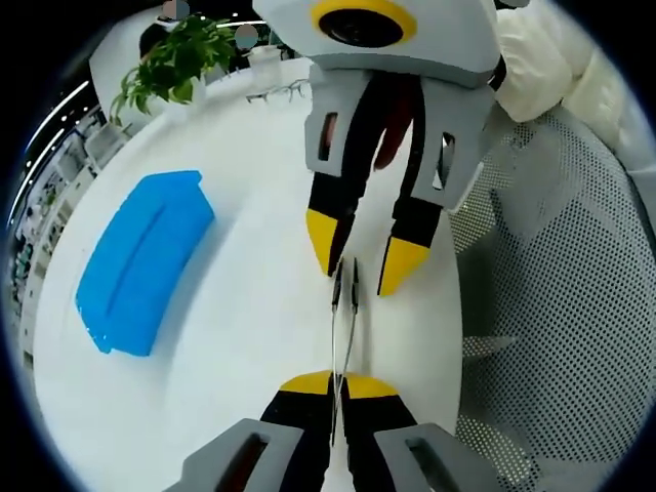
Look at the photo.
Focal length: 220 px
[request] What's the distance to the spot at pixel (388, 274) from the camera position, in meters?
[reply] 0.121 meters
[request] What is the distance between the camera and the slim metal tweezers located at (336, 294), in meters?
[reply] 0.141 meters
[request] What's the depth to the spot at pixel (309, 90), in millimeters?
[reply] 379 millimeters
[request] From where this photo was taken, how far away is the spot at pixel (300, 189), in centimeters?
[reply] 19.9 centimeters
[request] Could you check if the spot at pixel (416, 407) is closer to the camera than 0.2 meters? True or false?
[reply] true
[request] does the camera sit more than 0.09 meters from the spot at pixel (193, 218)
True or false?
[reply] true
